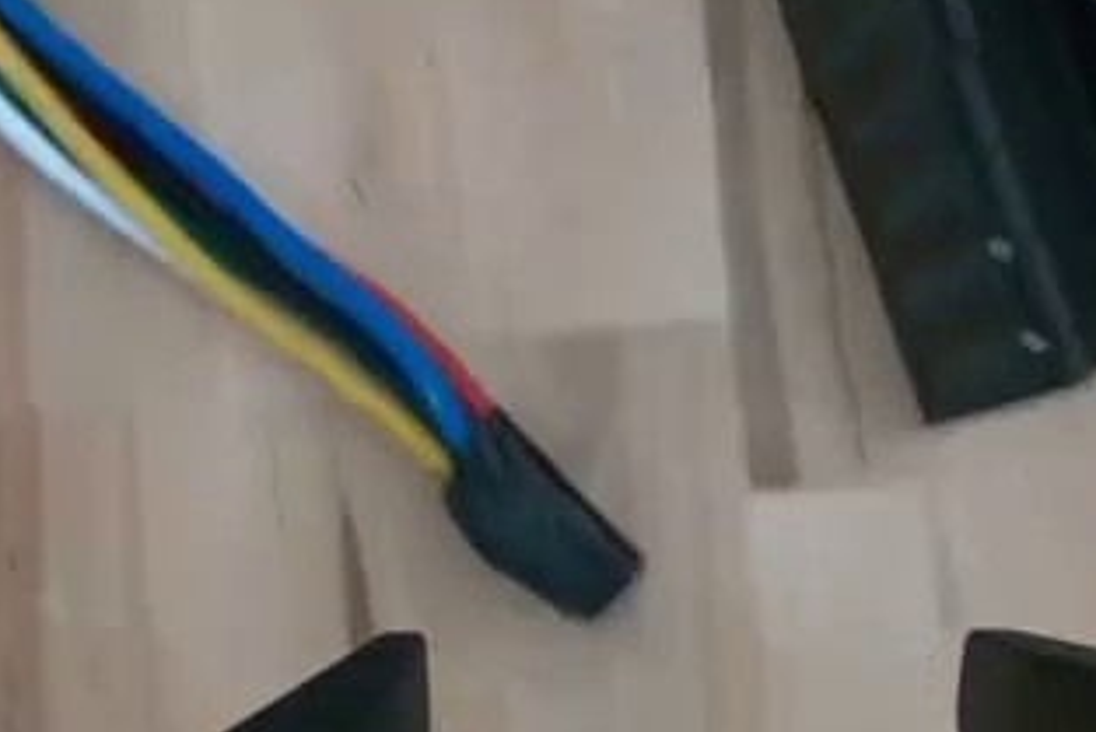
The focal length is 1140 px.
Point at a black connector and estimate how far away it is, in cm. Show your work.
Position in the image: (537, 530)
Edge pixels: (462, 455), (611, 604)
Span in pixels = √((611 - 462)² + (604 - 455)²) = 211 px
Actual span ≈ 3.5 cm
Distance = focal length × actual span / span in pixels = 1140 × 3.5 / 211 = 18.9 cm
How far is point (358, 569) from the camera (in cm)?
19.3
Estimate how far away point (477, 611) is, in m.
0.194
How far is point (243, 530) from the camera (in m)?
0.191
